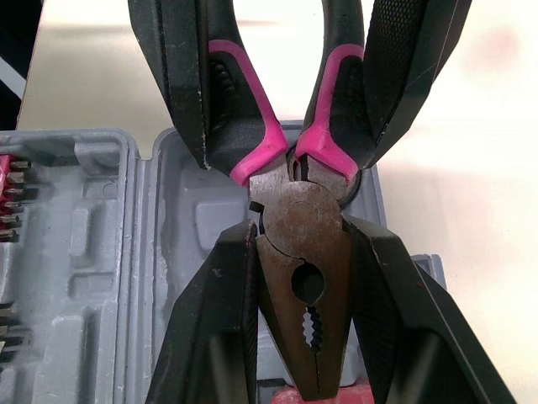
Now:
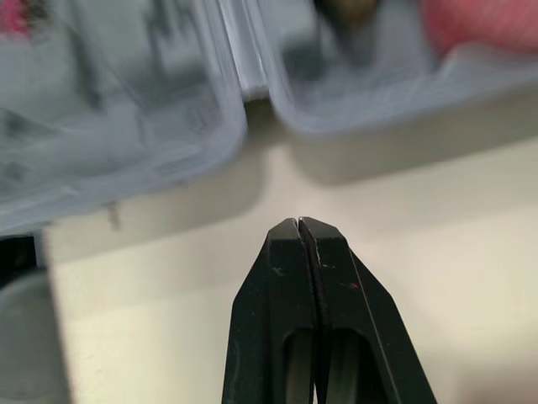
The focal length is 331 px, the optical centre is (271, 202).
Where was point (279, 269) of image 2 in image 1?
on the gripper
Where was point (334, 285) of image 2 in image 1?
on the gripper
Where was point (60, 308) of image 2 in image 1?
out of view
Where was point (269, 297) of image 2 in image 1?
on the gripper
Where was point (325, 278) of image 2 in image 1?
on the gripper
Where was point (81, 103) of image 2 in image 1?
out of view
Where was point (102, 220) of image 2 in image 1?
out of view
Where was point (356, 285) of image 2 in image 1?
on the gripper
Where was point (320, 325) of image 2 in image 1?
on the gripper
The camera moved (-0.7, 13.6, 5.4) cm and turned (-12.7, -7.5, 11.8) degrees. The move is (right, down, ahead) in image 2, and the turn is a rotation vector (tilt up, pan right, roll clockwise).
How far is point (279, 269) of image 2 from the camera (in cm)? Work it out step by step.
In image 1: it moves with the camera, so can't triangulate
Estimated depth ≈ 6.8 cm
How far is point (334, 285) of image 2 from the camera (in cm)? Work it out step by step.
In image 1: it moves with the camera, so can't triangulate
Estimated depth ≈ 6.5 cm
